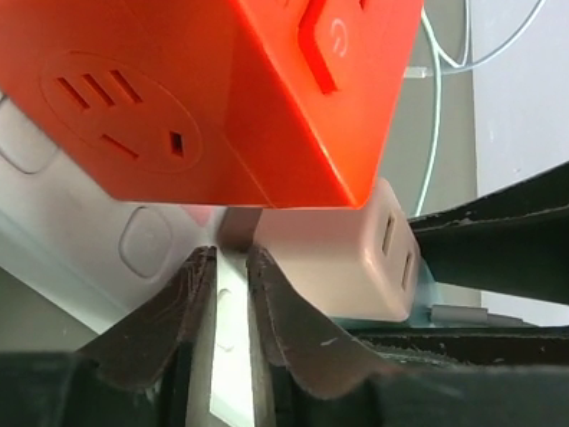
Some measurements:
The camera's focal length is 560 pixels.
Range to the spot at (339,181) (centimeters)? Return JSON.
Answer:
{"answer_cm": 9.2}
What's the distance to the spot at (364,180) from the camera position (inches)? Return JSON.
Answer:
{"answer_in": 3.8}
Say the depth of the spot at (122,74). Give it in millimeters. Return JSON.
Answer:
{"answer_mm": 84}
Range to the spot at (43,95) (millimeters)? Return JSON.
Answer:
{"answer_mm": 96}
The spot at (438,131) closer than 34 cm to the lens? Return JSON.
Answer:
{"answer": false}
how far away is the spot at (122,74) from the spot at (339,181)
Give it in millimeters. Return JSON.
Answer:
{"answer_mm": 38}
